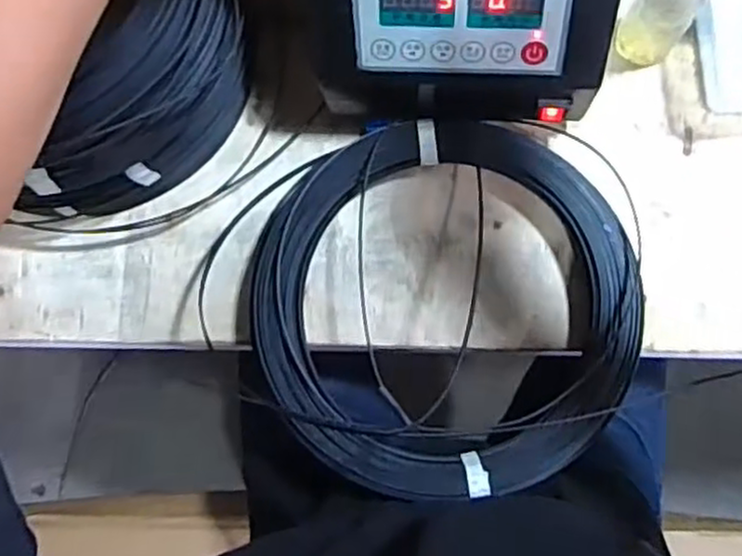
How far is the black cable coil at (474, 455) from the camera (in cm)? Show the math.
Opposite edges: (250, 310), (642, 310)
Real size ~ 32.5 cm
Apparent size = 642 - 250 = 392 px
Focal length ~ 720 px
Depth = focal length * real size / apparent size = 720 * 32.5 / 392 = 59.7 cm
